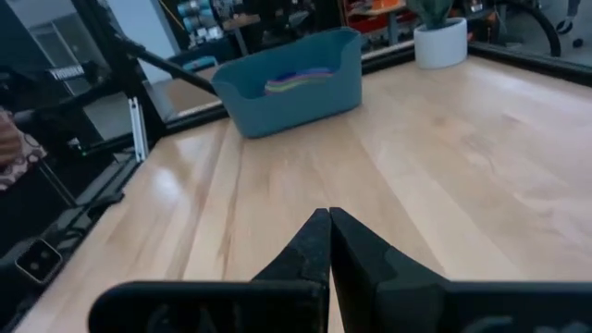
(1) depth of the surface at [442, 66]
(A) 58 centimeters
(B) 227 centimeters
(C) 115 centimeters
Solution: (A)
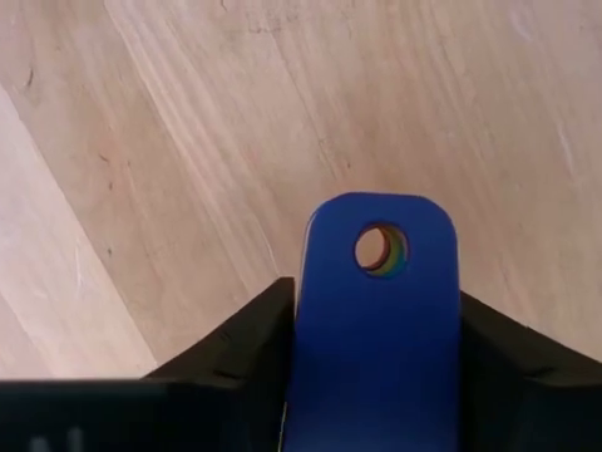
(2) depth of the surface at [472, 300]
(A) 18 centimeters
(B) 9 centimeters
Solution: (B)
